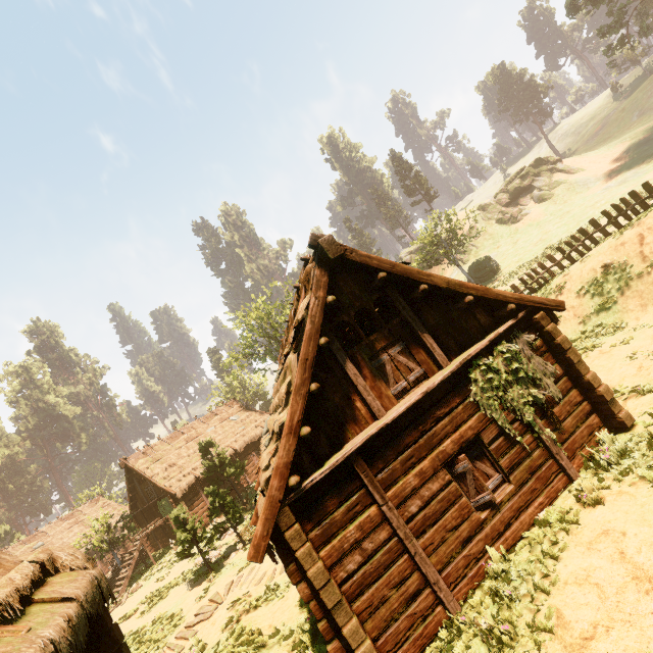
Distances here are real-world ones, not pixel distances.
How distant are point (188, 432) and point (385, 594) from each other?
29.3m

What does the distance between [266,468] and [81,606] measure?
3492mm

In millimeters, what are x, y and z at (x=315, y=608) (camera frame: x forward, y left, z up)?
(5914, 194, -5110)

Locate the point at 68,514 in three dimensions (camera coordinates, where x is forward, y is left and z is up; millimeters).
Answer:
(38125, 30083, -21981)

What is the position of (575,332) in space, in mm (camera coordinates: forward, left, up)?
(15453, -11807, -266)

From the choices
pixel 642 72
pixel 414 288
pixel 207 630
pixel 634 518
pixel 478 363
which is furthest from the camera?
pixel 642 72

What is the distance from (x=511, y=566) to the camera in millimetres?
6434

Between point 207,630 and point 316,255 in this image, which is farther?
point 207,630

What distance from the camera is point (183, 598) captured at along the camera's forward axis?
15.5 metres

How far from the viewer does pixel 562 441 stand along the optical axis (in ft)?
25.4

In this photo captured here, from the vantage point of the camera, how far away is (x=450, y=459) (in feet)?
23.6

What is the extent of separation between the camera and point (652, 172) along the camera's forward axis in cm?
3086

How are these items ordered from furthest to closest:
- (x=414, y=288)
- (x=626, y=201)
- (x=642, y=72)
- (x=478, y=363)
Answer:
(x=642, y=72) → (x=626, y=201) → (x=414, y=288) → (x=478, y=363)

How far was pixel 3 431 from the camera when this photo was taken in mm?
66062

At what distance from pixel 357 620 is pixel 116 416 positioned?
91.0 m

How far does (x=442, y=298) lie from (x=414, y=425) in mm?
3424

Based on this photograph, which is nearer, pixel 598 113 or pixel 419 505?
pixel 419 505

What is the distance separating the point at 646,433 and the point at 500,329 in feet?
12.6

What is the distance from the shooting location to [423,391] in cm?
725

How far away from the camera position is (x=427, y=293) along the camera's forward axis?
8531 millimetres

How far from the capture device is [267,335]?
3784 centimetres

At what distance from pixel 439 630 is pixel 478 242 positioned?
5102cm

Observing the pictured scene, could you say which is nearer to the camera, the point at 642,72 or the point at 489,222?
the point at 489,222
